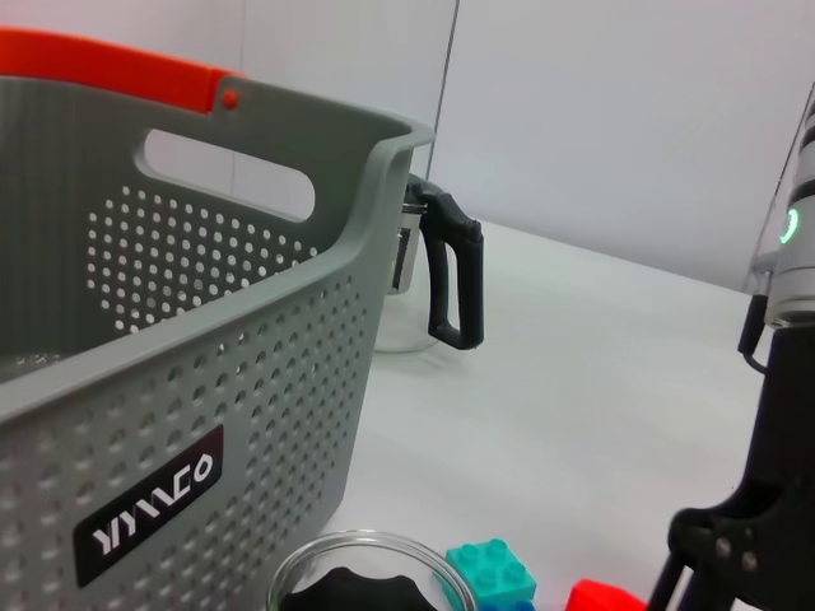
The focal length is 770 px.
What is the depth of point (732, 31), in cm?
81.8
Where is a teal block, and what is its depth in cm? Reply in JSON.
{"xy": [497, 574], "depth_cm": 35.9}
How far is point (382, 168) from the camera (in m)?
0.280
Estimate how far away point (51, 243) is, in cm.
44.7
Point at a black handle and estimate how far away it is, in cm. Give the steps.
Location: (446, 273)
Edge pixels: (441, 189), (465, 349)
Size in pixels = √((465 - 441)² + (349 - 189)²) = 162 px
Real size ≈ 11.5 cm
Depth = focal length × real size / size in pixels = 770 × 11.5 / 162 = 54.7 cm
